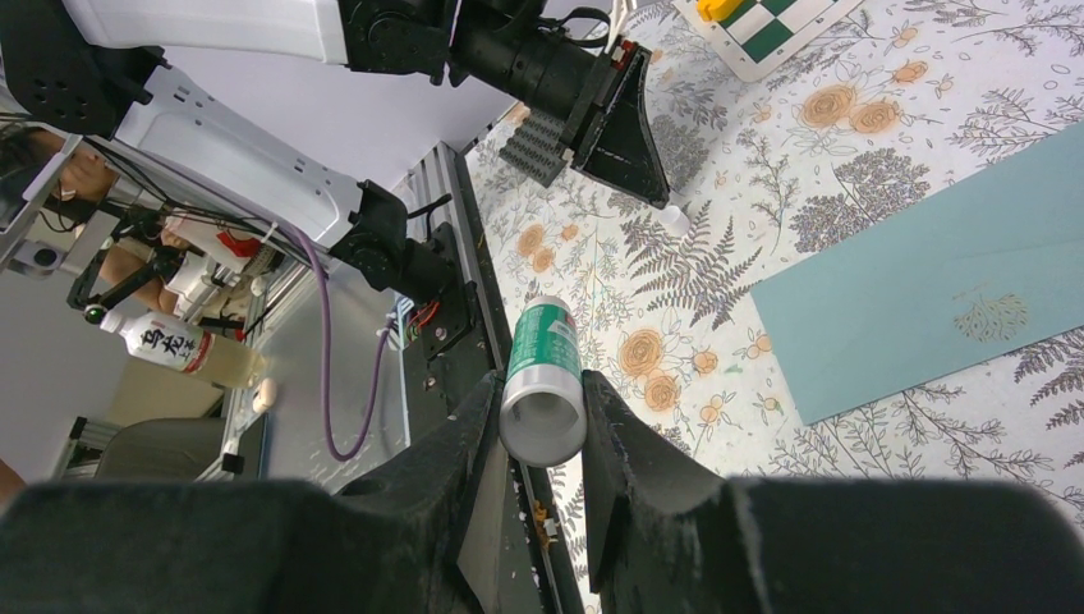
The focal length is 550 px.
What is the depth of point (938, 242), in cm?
32.7
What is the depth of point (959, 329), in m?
0.300
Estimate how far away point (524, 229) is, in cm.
61.6
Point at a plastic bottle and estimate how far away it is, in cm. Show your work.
Location: (168, 342)
Endpoints: (174, 369), (190, 324)
Size in the image = sqrt((190 - 174)^2 + (369 - 324)^2) = 48 px
Real size: about 7.3 cm
Depth = focal length * real size / size in the image = 550 * 7.3 / 48 = 83.6 cm
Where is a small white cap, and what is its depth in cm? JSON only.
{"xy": [671, 218], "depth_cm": 47.2}
